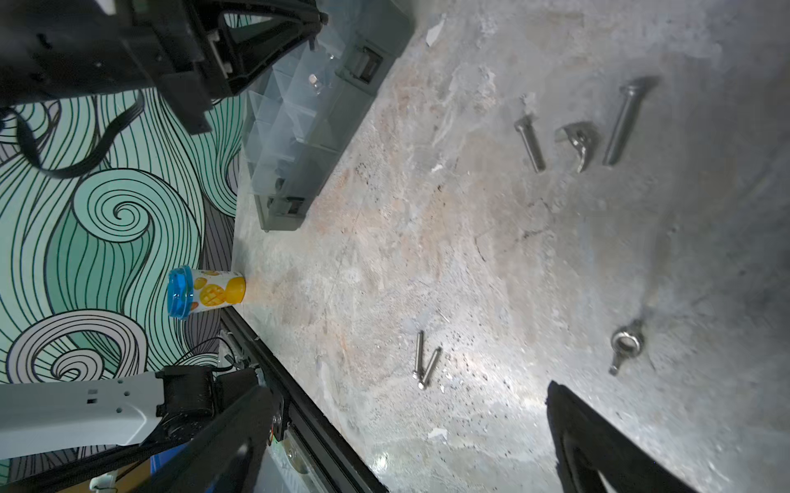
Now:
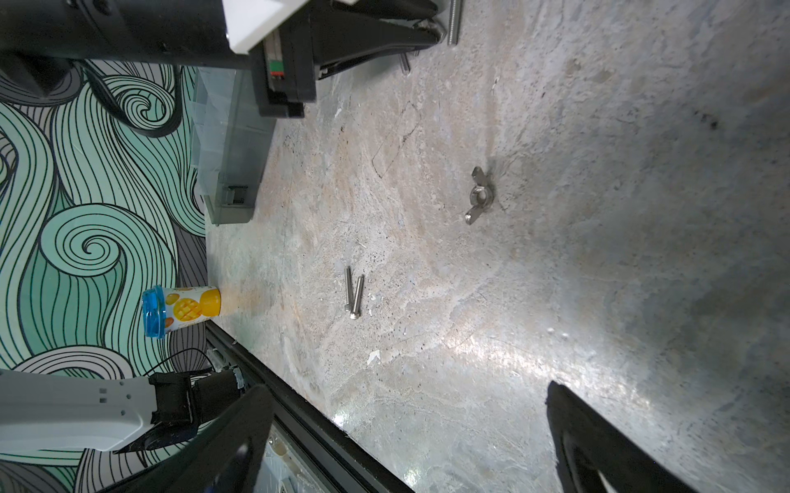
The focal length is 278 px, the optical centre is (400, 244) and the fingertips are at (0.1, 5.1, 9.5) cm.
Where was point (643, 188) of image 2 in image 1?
out of view
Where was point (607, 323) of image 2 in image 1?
out of view
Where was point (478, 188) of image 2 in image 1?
[628, 336]
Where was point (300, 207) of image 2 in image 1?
[366, 243]
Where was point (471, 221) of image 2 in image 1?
[615, 372]
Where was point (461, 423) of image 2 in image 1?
out of view
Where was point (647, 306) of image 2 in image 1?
out of view
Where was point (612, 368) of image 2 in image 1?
out of view
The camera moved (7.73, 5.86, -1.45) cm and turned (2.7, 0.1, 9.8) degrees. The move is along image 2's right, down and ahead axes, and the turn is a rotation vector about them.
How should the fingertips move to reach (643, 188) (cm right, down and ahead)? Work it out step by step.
Match in image 1: out of view, so can't triangulate
Estimated depth ≈ 10.9 cm
Right of the camera ≈ 9.5 cm
Down from the camera ≈ -2.0 cm
Offset = (right, down, depth) - fingertips = (9.5, -2.0, 10.9) - (0.1, 5.1, 9.5) = (9.4, -7.1, 1.4) cm
Between the fingers? no
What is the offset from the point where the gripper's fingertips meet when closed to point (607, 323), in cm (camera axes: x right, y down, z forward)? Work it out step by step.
Match in image 1: out of view, so can't triangulate
Estimated depth ≈ 11.9 cm
Right of the camera ≈ 8.9 cm
Down from the camera ≈ 3.2 cm
Offset = (right, down, depth) - fingertips = (8.9, 3.2, 11.9) - (0.1, 5.1, 9.5) = (8.8, -1.9, 2.4) cm
Between the fingers? no
